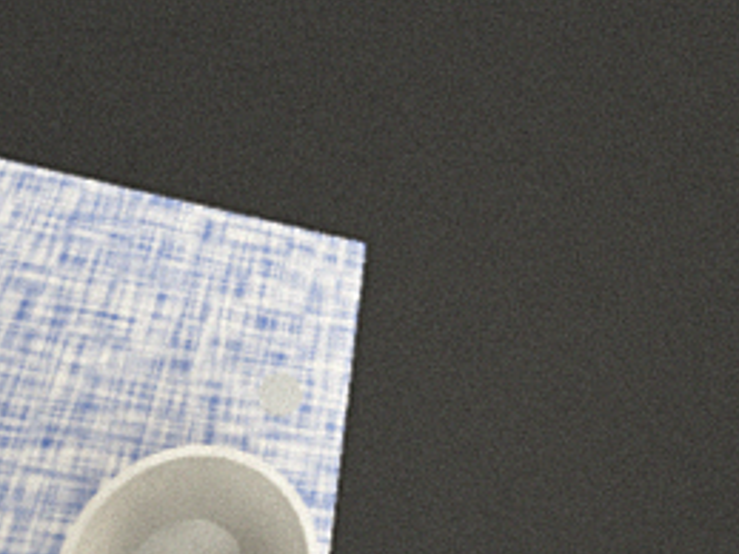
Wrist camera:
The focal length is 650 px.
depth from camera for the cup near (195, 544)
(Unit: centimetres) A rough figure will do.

25 cm.

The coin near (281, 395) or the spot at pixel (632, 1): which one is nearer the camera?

The coin near (281, 395).

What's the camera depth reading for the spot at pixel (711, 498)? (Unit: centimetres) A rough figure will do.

126 cm.

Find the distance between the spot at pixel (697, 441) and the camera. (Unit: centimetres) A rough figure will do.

131 cm.

